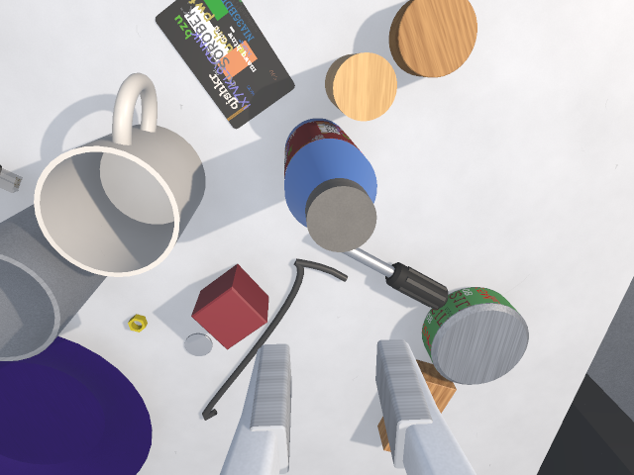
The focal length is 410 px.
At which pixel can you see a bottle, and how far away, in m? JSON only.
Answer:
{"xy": [335, 196], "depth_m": 0.171}

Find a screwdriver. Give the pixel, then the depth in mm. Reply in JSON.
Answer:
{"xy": [405, 279], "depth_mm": 334}

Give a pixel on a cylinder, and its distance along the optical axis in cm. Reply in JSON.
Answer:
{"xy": [362, 85], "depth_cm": 24.2}

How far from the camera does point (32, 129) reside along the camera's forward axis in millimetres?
290

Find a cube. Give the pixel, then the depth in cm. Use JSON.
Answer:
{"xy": [232, 307], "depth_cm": 31.1}

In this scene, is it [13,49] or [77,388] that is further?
[77,388]

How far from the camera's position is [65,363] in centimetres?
35.7

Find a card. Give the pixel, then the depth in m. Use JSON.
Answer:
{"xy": [227, 55], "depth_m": 0.280}

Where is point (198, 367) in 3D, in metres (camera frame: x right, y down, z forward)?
(-0.109, 0.120, 0.380)

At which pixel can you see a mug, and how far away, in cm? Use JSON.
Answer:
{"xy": [120, 195], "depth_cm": 30.9}

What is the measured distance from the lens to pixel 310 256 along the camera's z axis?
0.344 m

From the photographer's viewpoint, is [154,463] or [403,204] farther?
[154,463]

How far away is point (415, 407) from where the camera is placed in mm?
117

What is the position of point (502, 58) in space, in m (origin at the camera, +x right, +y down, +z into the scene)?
(0.132, -0.127, 0.294)

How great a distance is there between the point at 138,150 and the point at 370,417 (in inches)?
13.22

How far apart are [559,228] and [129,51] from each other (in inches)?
14.07

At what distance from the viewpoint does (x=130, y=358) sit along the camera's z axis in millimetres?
371

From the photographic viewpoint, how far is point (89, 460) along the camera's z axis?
1.335 feet

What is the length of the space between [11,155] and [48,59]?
7.5 centimetres

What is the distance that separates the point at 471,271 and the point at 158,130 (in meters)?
0.275

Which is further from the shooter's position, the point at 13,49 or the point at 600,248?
the point at 600,248

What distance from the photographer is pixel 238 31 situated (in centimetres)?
27.5

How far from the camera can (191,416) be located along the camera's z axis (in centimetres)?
40.2
